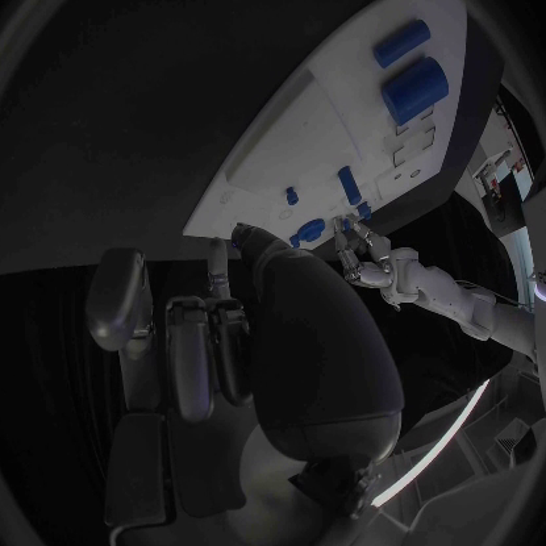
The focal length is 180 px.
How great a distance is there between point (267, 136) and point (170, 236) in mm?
170

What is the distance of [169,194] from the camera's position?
0.510 ft

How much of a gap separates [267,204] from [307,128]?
113 mm

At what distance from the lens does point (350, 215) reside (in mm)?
352

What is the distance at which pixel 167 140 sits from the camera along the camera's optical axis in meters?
0.108

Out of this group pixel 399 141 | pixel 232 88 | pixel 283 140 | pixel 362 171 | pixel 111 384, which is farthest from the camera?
pixel 111 384

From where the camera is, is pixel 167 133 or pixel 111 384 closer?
pixel 167 133

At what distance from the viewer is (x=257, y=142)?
0.126m

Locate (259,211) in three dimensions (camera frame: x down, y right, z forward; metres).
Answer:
(-0.068, -0.017, 0.240)

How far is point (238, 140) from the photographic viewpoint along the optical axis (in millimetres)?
137

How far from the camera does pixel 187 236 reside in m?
0.234

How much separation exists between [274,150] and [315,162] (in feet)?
0.173

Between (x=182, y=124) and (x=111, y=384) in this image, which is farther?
(x=111, y=384)

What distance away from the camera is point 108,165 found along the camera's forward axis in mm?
94

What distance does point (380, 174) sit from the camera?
24.9cm

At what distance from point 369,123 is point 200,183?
0.185 meters

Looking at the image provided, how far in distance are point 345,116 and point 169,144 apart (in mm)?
157

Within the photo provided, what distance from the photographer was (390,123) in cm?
15.2

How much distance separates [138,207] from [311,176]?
0.622 ft

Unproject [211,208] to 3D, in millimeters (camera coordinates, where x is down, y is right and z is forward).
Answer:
(-61, -71, 194)

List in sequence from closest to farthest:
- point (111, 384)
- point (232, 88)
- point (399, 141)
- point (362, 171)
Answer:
point (232, 88) < point (399, 141) < point (362, 171) < point (111, 384)

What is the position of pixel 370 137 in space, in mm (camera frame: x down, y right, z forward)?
(-127, 116, 171)

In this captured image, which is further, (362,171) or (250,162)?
(362,171)
